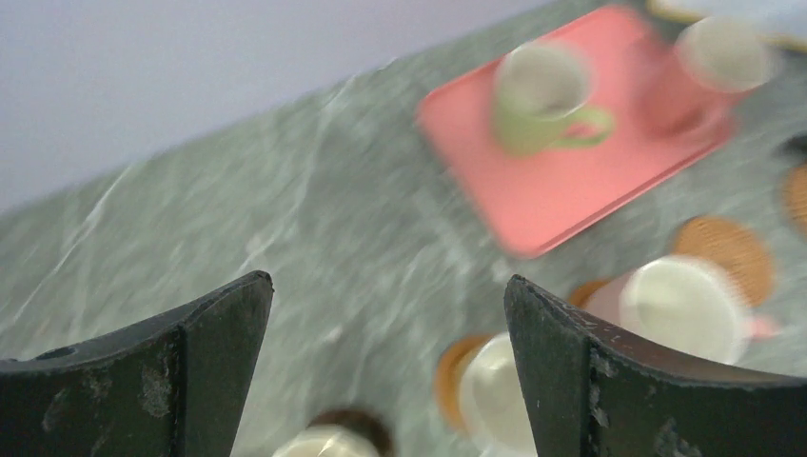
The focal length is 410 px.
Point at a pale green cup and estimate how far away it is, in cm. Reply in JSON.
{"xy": [541, 86], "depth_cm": 39.8}
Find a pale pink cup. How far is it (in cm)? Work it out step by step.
Pixel: (721, 62)
Edge pixels: (673, 48), (730, 108)
Span in pixels = √((730 − 673)² + (108 − 48)²) = 83 px
Real span ≈ 7.8 cm
Depth = focal length × real span ÷ span in pixels = 410 × 7.8 ÷ 83 = 38.5 cm
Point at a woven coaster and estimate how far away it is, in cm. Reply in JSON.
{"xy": [713, 238], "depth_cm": 42.4}
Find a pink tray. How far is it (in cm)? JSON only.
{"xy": [544, 194], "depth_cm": 44.4}
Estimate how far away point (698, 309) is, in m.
0.308
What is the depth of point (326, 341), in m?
0.400
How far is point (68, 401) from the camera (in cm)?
5.9
